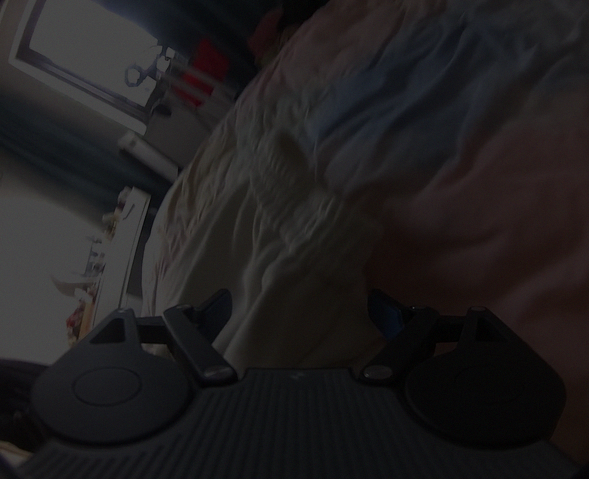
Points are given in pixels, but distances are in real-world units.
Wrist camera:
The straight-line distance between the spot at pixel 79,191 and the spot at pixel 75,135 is 0.5 m.
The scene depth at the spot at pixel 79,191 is 1.7 m.
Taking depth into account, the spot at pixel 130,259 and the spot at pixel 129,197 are 0.5 m apart.
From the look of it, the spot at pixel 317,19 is 0.4 m from the camera.
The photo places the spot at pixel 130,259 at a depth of 1.5 m.
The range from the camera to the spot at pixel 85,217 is 1.8 m.
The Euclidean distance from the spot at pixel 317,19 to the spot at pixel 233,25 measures 1.2 m.
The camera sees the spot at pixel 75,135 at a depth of 1.5 m.
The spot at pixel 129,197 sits 1.7 m from the camera.
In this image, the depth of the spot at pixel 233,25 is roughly 1.2 m.
